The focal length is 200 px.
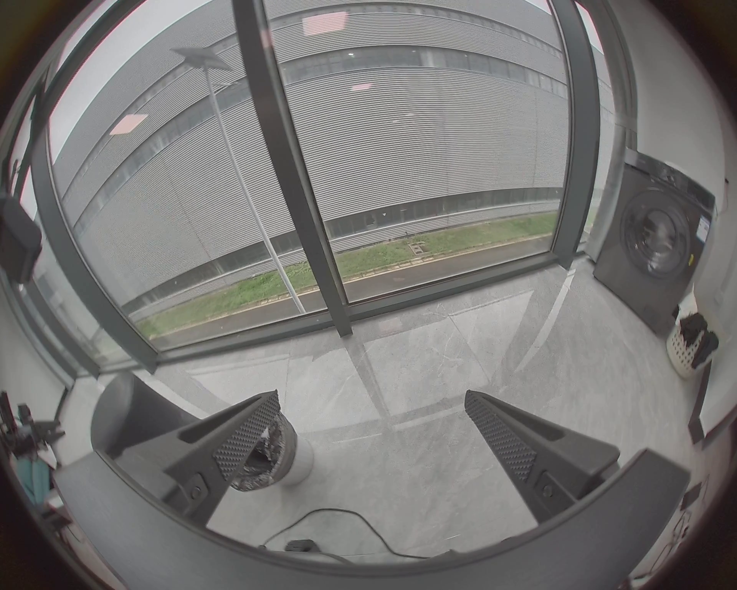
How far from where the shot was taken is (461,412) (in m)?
0.572
